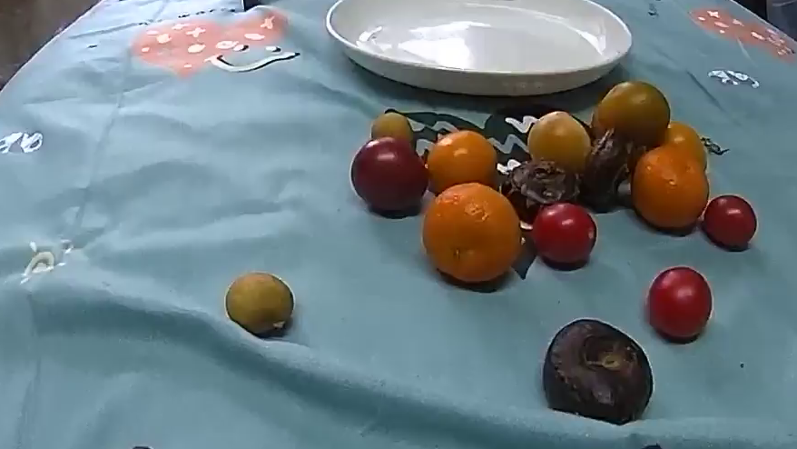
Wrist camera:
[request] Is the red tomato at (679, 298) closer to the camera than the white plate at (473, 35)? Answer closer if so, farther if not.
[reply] closer
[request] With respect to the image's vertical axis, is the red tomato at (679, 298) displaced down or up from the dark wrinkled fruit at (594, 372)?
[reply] up
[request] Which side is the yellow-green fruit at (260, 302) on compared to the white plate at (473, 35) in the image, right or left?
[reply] left
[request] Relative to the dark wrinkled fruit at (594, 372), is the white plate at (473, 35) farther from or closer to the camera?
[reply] farther
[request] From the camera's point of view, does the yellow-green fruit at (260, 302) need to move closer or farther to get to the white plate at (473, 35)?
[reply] farther
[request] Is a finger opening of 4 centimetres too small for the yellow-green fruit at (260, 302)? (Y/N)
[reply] N
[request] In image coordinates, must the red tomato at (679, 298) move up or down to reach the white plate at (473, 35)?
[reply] up
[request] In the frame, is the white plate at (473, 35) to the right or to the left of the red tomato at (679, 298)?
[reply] left
